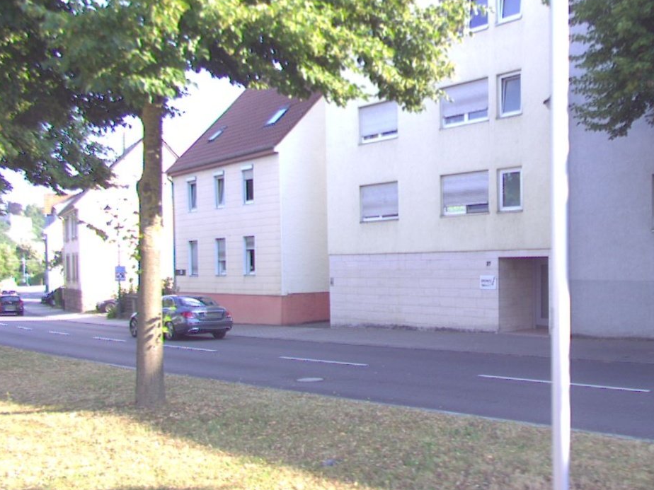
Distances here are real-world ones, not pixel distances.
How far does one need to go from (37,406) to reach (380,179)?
52.7 ft

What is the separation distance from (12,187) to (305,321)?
45.8ft

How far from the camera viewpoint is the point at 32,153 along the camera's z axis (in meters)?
17.9

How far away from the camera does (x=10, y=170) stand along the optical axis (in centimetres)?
1788

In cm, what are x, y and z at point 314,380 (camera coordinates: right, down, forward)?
(-19, 230, 1246)

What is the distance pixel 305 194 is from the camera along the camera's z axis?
29176mm

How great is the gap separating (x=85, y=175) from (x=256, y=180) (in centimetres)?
1191

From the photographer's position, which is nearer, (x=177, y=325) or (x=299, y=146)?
(x=177, y=325)

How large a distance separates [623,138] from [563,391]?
9438 millimetres

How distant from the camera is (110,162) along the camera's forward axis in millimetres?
18439

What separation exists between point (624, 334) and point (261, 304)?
16.1 m

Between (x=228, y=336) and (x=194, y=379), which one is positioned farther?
(x=228, y=336)

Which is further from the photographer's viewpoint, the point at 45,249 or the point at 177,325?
the point at 45,249

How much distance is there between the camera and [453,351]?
16869 millimetres

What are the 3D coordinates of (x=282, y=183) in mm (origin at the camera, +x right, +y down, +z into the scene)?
(-1640, -2328, 28552)

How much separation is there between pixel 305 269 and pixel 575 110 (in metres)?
25.1

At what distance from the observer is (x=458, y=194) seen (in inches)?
835

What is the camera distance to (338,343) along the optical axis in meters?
20.8

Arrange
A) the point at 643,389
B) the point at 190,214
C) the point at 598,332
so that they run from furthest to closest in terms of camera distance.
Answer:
the point at 190,214 > the point at 598,332 > the point at 643,389

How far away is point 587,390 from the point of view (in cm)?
965

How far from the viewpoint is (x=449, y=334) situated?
21.0m

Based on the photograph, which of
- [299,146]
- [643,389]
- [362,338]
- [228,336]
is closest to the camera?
[643,389]

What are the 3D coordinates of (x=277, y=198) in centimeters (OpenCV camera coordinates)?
(-182, -175, 2855)
